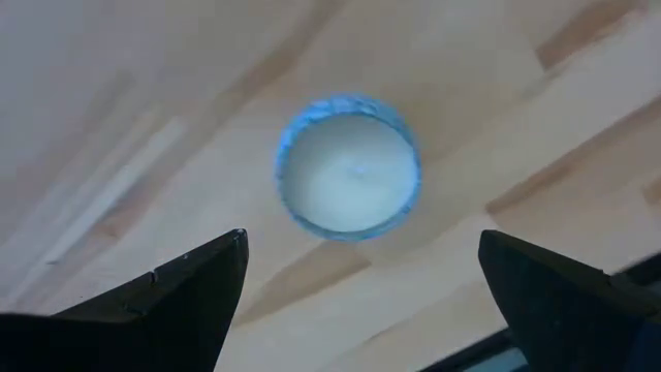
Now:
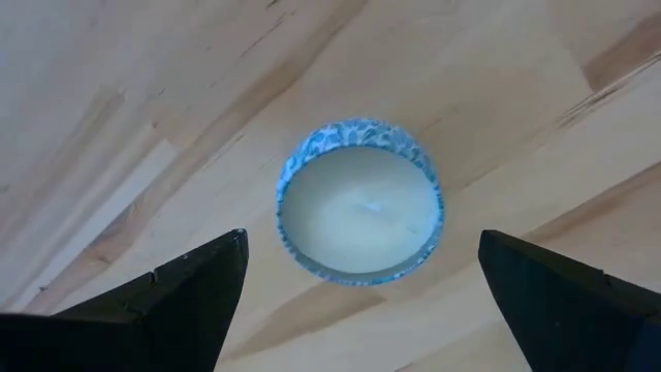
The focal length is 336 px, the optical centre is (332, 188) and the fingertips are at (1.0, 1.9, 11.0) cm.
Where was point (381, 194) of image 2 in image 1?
[366, 158]
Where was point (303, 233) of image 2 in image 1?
[301, 195]
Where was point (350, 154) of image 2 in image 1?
[340, 121]
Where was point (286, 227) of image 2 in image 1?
[286, 190]
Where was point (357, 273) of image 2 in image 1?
[350, 231]
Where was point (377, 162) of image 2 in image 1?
[363, 128]
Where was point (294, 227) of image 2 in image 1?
[293, 190]
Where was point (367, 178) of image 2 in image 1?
[354, 143]
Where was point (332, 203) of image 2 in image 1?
[325, 167]
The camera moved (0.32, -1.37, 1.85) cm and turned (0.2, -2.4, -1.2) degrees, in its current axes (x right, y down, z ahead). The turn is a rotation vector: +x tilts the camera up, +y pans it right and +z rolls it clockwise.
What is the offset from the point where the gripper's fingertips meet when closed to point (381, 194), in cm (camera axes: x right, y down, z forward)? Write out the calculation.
Match in image 1: (366, 158)
Lens distortion: small
Corrected for the turn = (366, 158) rotated by (-0.2, 2.4, 1.2) degrees = (381, 160)
Shift in y = 160 - 194 = -34 px
Pixels from centre = 160 - 188 = -28 px
Depth = (focal length * move down - pixels from centre * move ahead) / shift = (336 * (-1.37) - (-28) * 1.85) / (-34) = (-460.32 - (-51.8)) / (-34) = -408.52 / (-34) = 12.0 cm
Right of the camera = (x - centre x) * depth / focal length = (381 - 332) * 12.0 / 336 = 1.8 cm
Down from the camera = (y - centre y) * depth / focal length = (194 - 188) * 12.0 / 336 = 0.2 cm
Offset = (right, down, depth) - fingertips = (1.8, 0.2, 12.0) - (1.0, 1.9, 11.0) = (0.8, -1.7, 1.0) cm
Is that point where the fingertips would close? no
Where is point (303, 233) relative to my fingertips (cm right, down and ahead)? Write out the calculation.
Match in image 1: (301, 195)
Lens distortion: small
Corrected for the turn = (301, 195) rotated by (-0.2, 2.4, 1.2) degrees = (315, 196)
Shift in y = 196 - 233 = -37 px
Pixels from centre = 196 - 188 = 8 px
Depth = (focal length * move down - pixels from centre * move ahead) / shift = (336 * (-1.37) - 8 * 1.85) / (-37) = (-460.32 - 14.8) / (-37) = -475.12 / (-37) = 12.8 cm
Right of the camera = (x - centre x) * depth / focal length = (303 - 332) * 12.8 / 336 = -1.1 cm
Down from the camera = (y - centre y) * depth / focal length = (233 - 188) * 12.8 / 336 = 1.7 cm
Offset = (right, down, depth) - fingertips = (-1.1, 1.7, 12.8) - (1.0, 1.9, 11.0) = (-2.1, -0.2, 1.8) cm
Is that point where the fingertips would close? no
